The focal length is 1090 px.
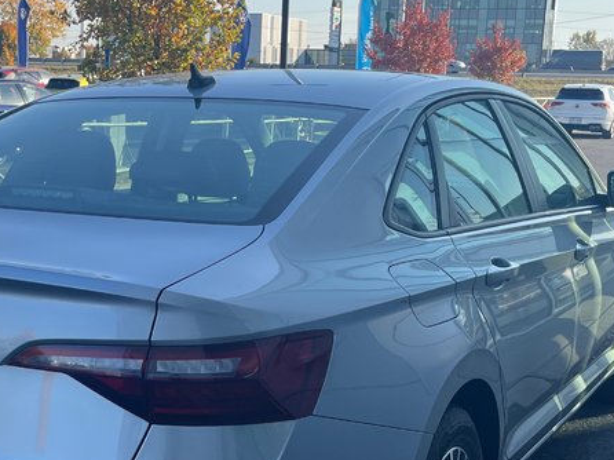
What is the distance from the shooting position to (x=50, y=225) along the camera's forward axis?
2842 millimetres

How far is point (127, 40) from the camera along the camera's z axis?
17034 millimetres

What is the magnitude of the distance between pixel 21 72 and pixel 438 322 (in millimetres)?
19826

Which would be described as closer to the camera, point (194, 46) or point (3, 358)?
point (3, 358)

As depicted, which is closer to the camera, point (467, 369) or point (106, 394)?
point (106, 394)

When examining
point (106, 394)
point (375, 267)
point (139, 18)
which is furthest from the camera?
point (139, 18)

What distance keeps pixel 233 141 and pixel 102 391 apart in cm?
124

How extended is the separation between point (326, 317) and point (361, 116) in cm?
101

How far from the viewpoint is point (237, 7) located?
18.0 metres

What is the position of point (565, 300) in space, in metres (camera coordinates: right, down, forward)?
(0.99, 0.28, 4.32)

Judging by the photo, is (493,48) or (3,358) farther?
(493,48)

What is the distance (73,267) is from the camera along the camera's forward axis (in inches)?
98.1

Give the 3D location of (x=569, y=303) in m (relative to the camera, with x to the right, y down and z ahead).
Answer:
(1.02, 0.29, 4.38)

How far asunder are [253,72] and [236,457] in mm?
2108

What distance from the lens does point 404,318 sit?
116 inches

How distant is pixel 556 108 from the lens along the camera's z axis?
34.1 meters

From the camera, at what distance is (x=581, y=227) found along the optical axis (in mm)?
4726

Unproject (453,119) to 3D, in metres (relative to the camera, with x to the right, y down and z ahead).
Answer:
(0.51, -0.38, 3.91)

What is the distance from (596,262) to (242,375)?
9.27 ft

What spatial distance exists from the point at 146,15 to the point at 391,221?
14.5 metres

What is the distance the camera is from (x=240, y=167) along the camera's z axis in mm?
3245

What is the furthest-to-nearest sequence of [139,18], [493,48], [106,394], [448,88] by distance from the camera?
[493,48]
[139,18]
[448,88]
[106,394]

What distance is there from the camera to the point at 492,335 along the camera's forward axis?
3482 mm
